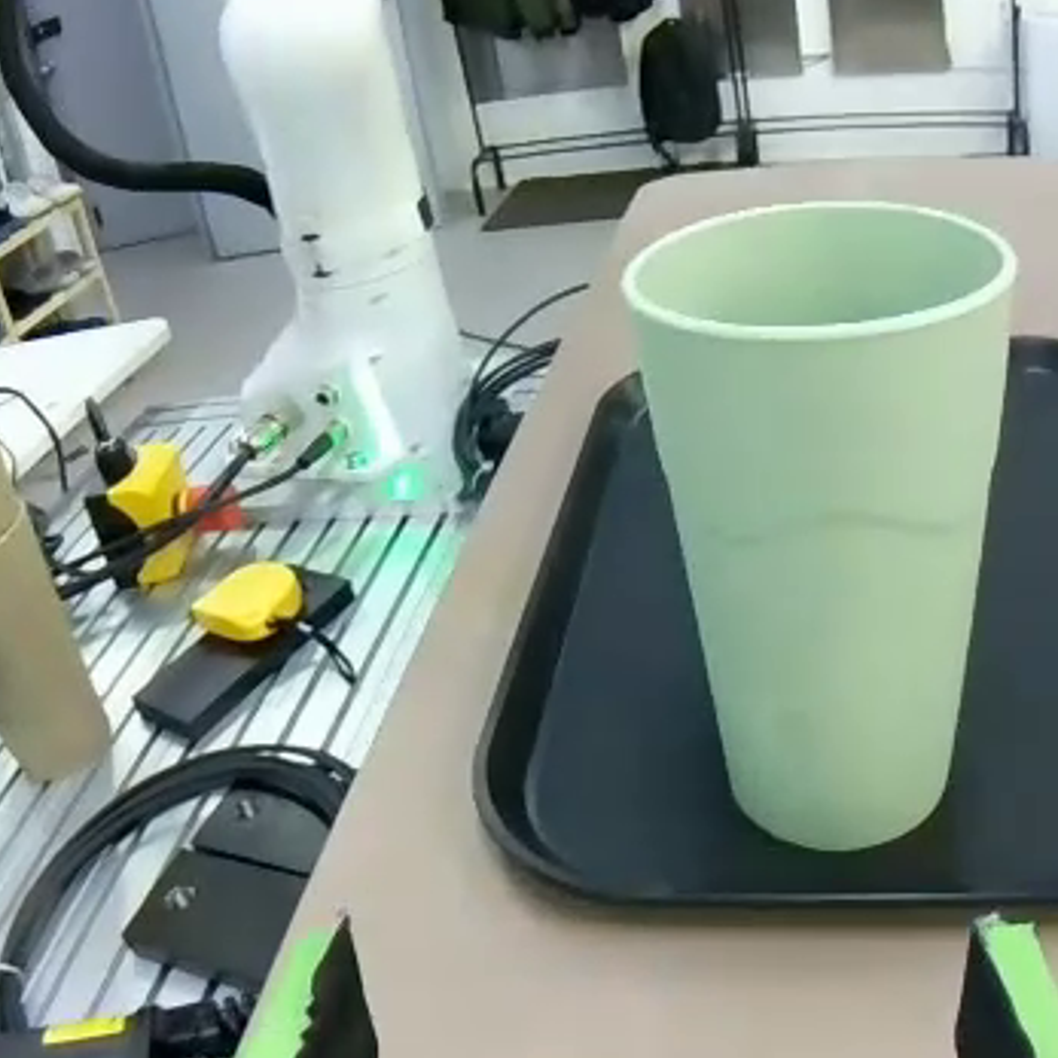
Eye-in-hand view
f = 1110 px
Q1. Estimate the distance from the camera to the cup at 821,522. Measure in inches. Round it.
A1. 9

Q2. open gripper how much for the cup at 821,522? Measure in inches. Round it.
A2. 3

